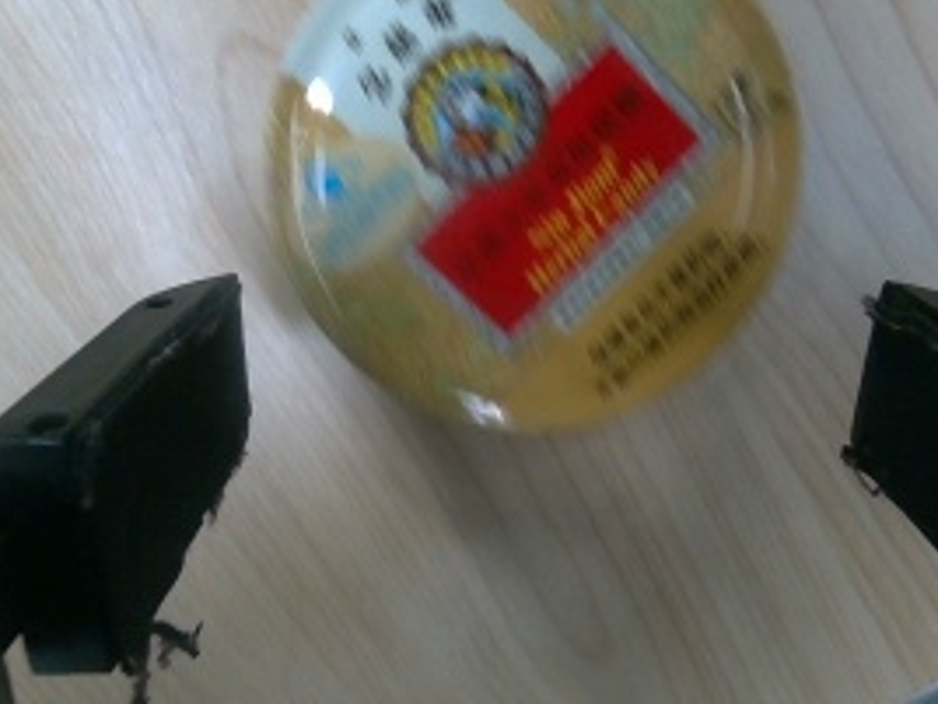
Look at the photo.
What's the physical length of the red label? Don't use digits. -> Thirty-six millimetres.
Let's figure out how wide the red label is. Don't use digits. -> Fourteen millimetres.
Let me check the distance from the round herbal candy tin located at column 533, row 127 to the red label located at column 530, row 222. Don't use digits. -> Twelve millimetres.
